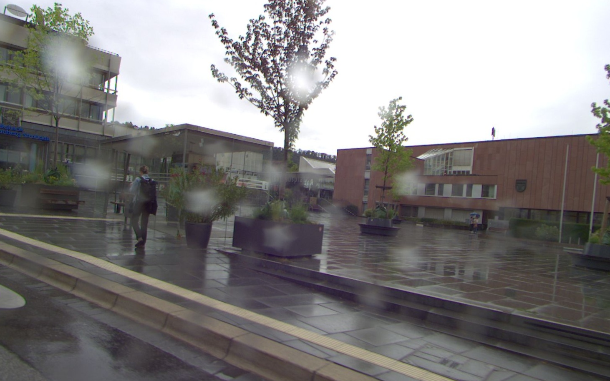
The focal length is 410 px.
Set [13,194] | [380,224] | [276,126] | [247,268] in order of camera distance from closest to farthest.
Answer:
[247,268]
[276,126]
[13,194]
[380,224]

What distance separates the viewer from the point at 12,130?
36.0 meters

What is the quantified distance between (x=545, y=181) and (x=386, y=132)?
2529 cm

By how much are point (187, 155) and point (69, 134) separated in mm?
36516

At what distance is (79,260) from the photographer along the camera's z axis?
22.1ft

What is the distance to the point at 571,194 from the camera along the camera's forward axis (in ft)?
124

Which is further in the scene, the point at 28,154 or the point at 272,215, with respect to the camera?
the point at 28,154

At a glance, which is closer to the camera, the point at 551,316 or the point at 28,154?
the point at 551,316

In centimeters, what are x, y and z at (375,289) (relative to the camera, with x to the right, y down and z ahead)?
(118, 159, 685)

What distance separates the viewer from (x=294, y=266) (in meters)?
8.60

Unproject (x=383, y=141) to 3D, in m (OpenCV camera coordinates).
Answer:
(3.97, -2.42, 21.18)

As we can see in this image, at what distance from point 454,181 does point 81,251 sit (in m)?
54.1

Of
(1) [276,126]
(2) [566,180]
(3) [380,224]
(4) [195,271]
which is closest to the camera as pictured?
(4) [195,271]

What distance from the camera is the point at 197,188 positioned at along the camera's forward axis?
8.55 meters

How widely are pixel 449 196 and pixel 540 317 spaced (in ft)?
175

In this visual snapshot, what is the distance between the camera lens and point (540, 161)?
40020 mm

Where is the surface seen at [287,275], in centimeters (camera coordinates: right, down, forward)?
(-34, 157, 778)

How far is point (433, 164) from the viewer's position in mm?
71064

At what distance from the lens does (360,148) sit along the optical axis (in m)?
60.0

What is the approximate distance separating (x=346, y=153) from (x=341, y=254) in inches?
2022

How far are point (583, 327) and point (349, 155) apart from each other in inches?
2226

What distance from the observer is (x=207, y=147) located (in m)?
12.6
